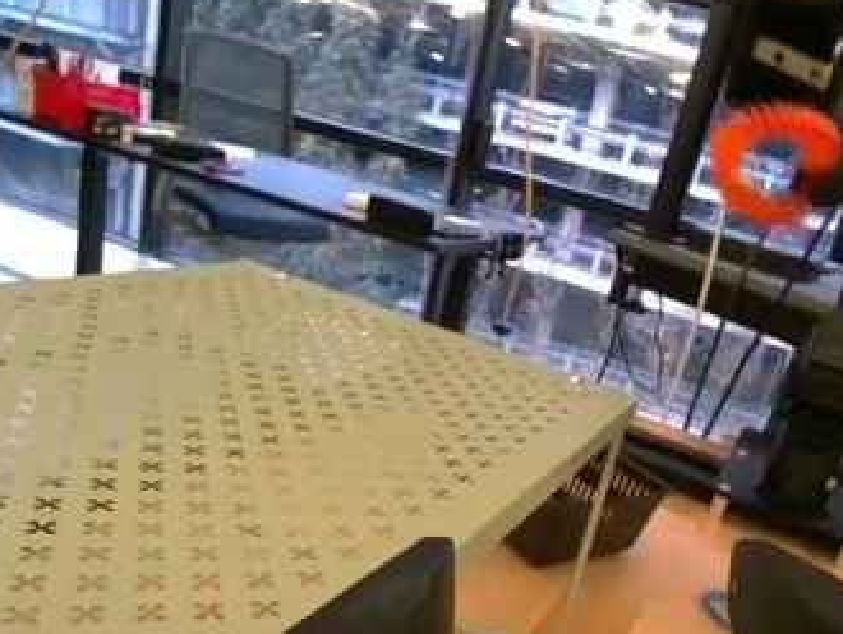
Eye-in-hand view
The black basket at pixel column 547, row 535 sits 429 mm from the gripper's fingertips.
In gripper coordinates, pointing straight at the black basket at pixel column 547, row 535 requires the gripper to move down.
